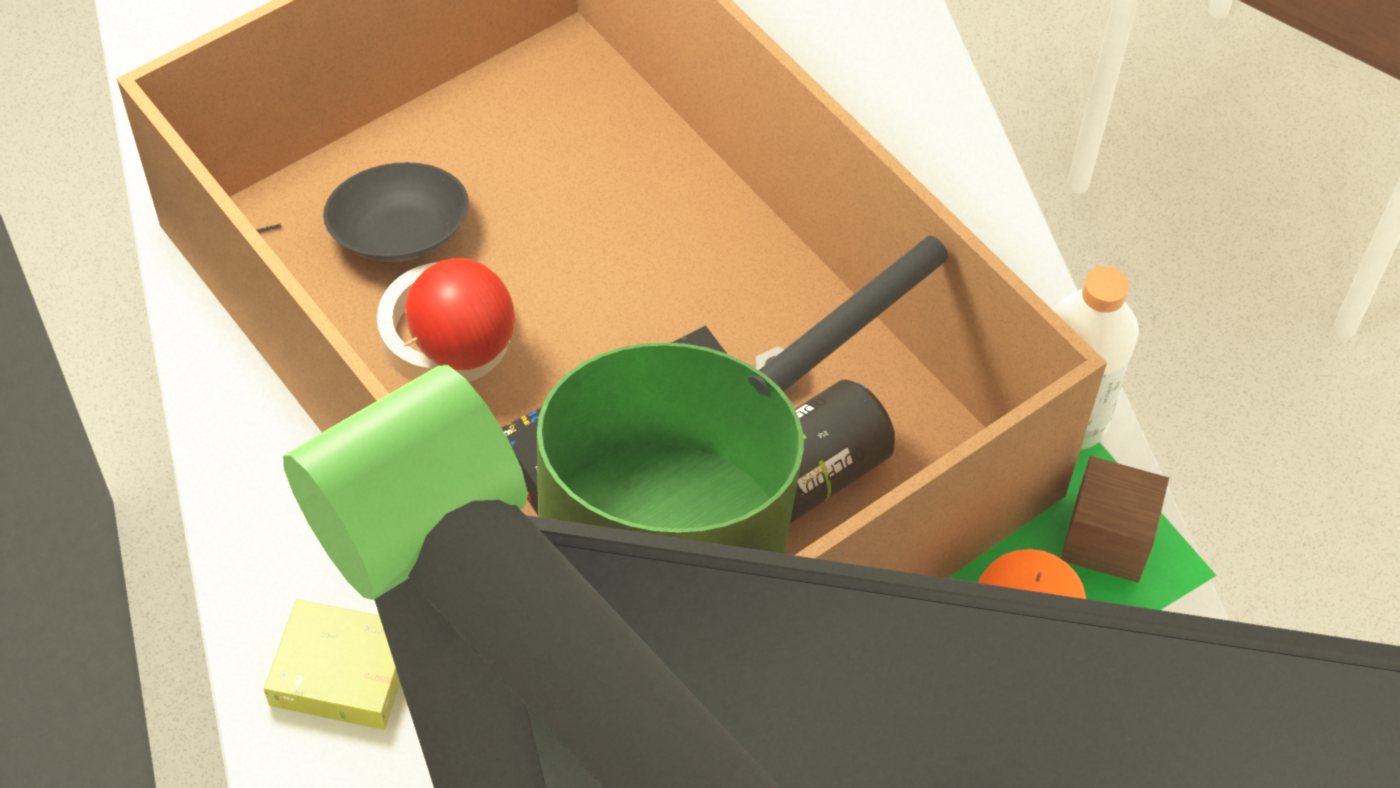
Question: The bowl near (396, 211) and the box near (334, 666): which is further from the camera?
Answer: bowl

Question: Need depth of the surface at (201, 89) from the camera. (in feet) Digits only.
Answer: 5.3

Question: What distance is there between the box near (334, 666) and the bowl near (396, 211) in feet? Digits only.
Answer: 1.3

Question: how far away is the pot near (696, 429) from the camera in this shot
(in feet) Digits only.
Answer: 4.9

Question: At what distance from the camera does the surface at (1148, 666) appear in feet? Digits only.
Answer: 3.2

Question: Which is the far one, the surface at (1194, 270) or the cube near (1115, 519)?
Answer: surface at (1194, 270)

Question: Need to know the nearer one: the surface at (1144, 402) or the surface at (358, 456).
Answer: surface at (358, 456)

